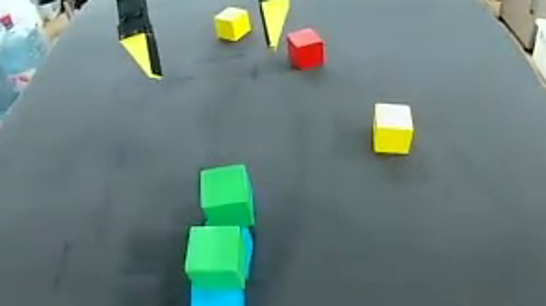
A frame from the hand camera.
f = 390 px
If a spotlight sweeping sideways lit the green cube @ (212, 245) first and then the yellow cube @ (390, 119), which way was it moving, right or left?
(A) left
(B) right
B
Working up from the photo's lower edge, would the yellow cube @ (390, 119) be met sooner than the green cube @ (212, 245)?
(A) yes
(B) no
B
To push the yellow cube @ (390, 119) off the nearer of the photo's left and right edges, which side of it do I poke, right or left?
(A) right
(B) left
B
